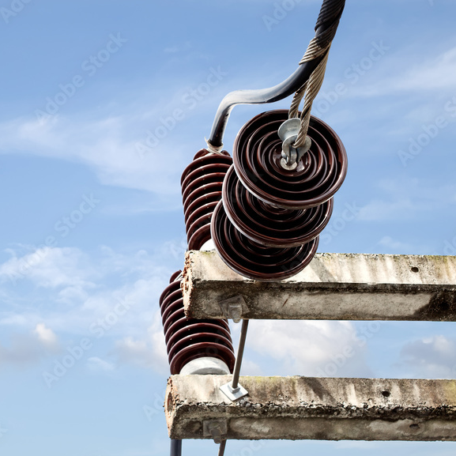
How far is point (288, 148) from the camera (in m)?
5.535
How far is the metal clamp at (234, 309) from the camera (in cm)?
618.8
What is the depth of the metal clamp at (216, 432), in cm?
652.7
